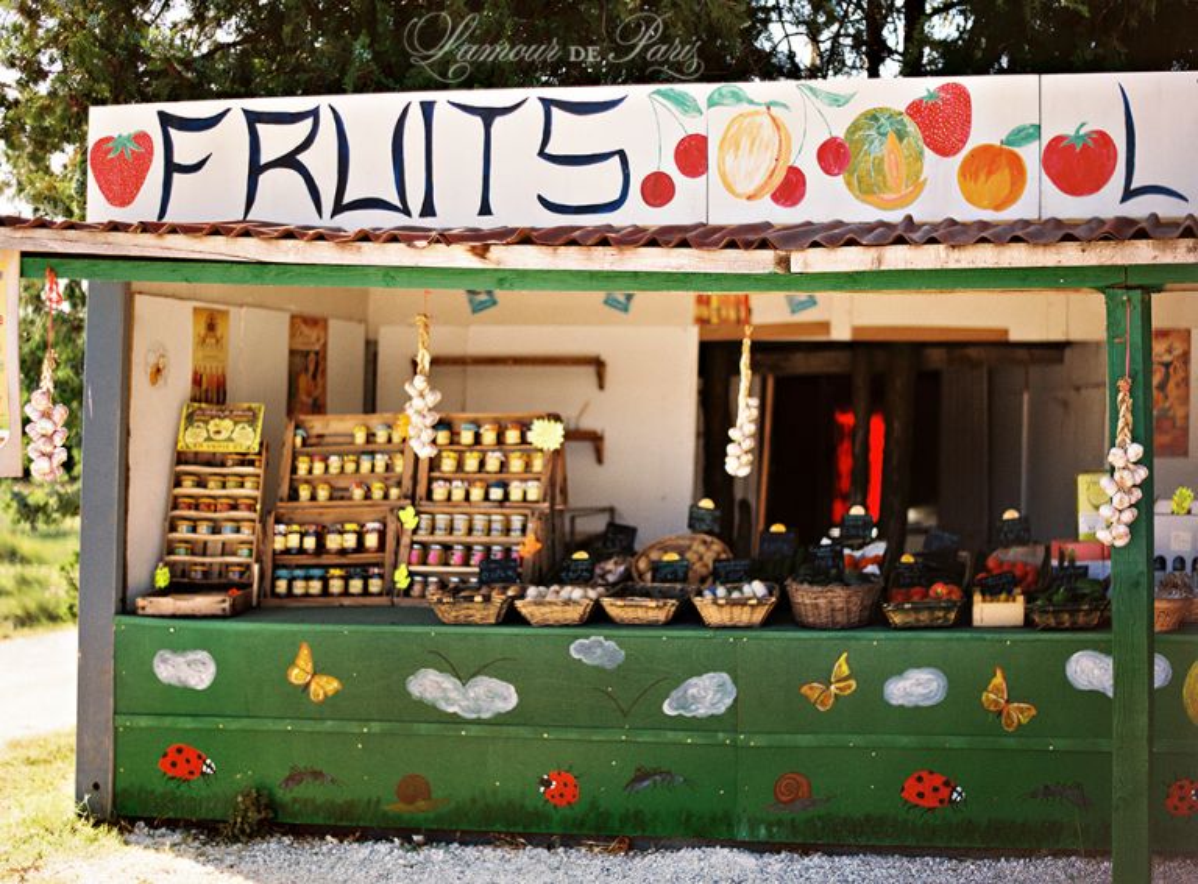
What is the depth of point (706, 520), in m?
8.016
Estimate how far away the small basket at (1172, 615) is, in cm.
702.3
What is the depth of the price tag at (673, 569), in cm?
776.6
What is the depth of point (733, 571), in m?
7.527
